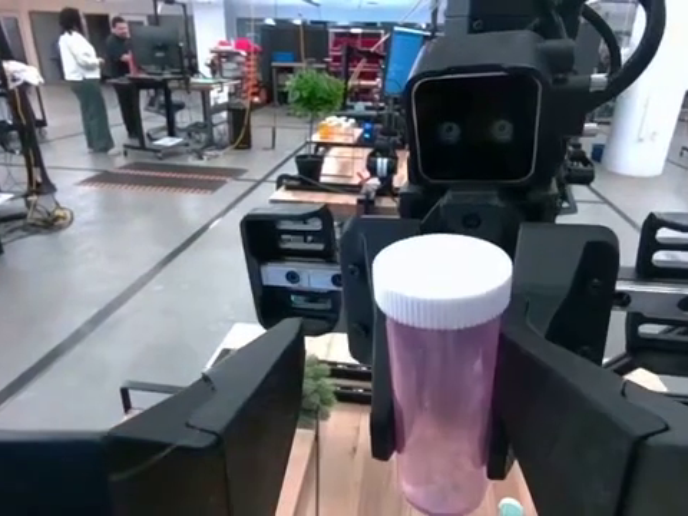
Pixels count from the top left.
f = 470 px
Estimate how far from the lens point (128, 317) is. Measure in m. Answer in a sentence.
The distance between the lens and point (128, 317) is 2.486 m.
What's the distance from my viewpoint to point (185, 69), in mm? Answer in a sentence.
Along the camera's viewing axis, point (185, 69) is 5038 mm out.
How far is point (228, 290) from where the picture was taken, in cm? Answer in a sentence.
The distance from the camera to point (228, 290) is 275.1 cm.
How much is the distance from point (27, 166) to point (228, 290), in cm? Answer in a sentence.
The Euclidean distance from point (27, 166) to point (228, 290) measures 237.8 cm.
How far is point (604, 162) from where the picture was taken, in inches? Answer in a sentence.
From the viewpoint of this photo, point (604, 162) is 202.9 in away.
